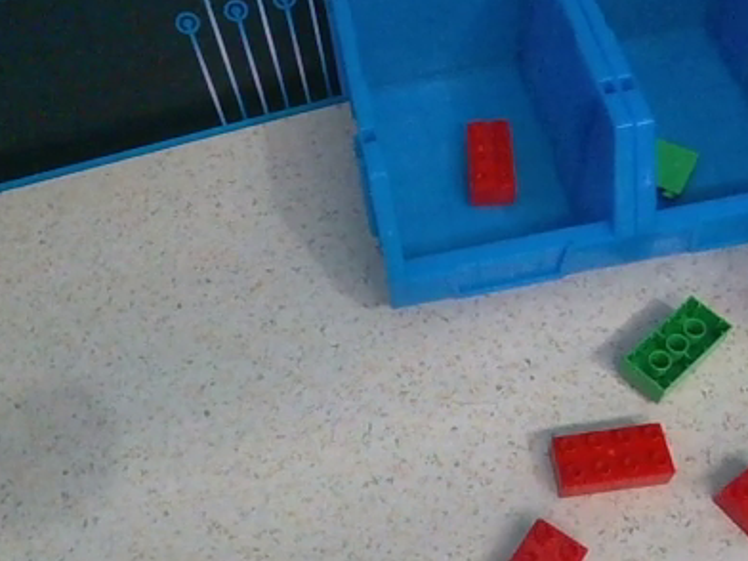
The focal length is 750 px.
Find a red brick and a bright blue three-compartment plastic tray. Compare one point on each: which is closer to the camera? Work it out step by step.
Red brick: pixel (489, 161), depth ≈ 53.0 cm
Bright blue three-compartment plastic tray: pixel (514, 266), depth ≈ 46.1 cm
Depths: 46.1 < 53.0
Answer: bright blue three-compartment plastic tray
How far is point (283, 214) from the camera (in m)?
0.559
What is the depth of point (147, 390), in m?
0.503
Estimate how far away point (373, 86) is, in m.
0.598
